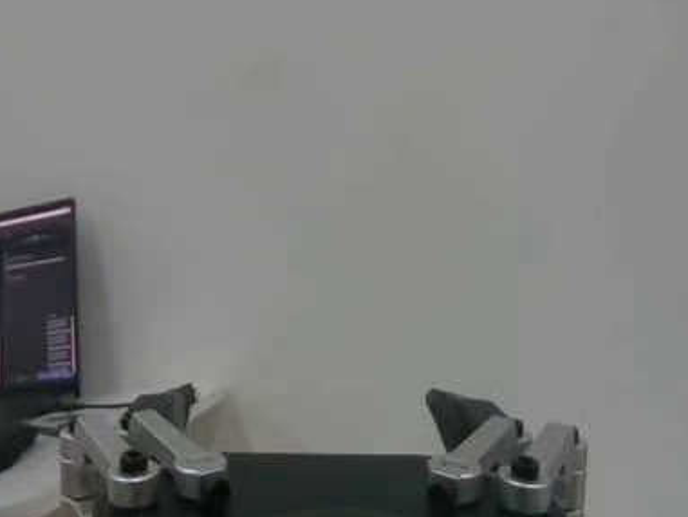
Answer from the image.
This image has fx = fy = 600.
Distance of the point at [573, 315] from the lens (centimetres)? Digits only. 62.1
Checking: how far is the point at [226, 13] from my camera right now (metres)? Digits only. 0.711
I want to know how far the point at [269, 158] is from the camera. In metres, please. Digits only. 0.691
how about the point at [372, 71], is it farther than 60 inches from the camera nope
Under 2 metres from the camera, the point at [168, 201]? yep
